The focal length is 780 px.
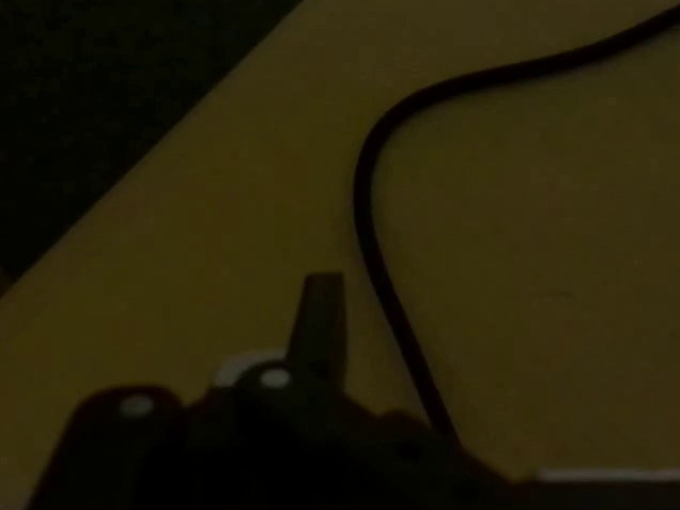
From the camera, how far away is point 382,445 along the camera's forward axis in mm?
93

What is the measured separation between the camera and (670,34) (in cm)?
33.4

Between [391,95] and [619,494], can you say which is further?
[391,95]

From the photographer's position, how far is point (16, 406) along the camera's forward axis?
1.118 feet

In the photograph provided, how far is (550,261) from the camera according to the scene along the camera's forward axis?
0.32m

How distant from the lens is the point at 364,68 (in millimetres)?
351

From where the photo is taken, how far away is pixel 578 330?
0.32m

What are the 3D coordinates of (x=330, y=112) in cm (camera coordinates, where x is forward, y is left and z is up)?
(34.9, 0.4, 6.3)

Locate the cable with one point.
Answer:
[538, 66]

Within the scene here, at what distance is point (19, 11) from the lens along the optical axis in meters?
0.72

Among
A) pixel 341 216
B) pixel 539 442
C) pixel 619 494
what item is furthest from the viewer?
pixel 341 216

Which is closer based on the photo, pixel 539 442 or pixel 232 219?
pixel 539 442

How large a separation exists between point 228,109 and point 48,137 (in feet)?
1.27

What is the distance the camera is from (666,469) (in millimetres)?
301

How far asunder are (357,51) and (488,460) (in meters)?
0.19

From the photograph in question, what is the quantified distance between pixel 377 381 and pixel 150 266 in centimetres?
11.0

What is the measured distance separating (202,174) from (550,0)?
17.5 cm

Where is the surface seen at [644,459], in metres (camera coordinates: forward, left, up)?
(0.302, -0.120, -0.080)
